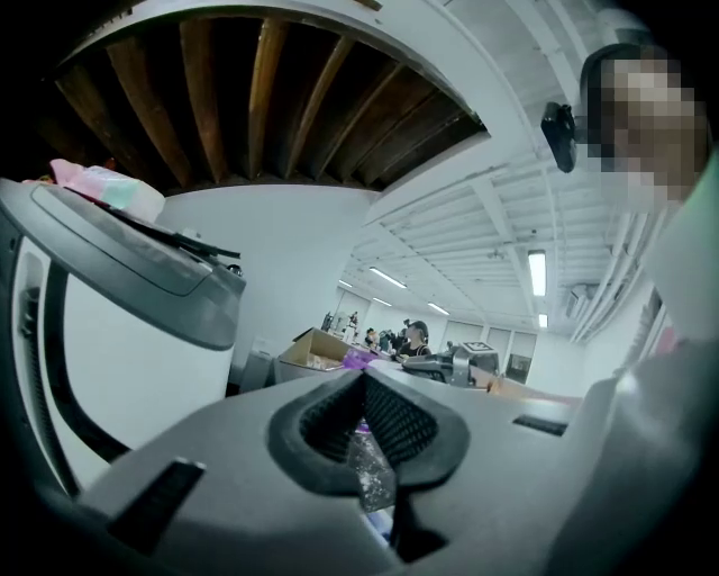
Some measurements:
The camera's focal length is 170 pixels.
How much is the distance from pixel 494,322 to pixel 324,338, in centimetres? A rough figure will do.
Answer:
569 centimeters.
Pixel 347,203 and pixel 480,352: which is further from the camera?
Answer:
Pixel 347,203.
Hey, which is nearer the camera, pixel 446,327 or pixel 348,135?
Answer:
Pixel 348,135.
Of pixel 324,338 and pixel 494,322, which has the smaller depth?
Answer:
Pixel 324,338.
